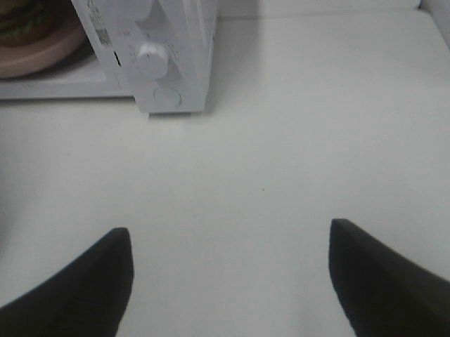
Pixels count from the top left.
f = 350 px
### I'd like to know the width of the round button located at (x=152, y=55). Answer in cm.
About 3.5 cm, judging by the image.

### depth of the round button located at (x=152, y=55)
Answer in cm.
It's about 39.4 cm away.

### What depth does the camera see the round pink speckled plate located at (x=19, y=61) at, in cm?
48.1 cm or so.

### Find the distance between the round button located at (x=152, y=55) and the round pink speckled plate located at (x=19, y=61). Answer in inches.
roughly 8.5 in

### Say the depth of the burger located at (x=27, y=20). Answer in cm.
The burger located at (x=27, y=20) sits about 52.6 cm away.

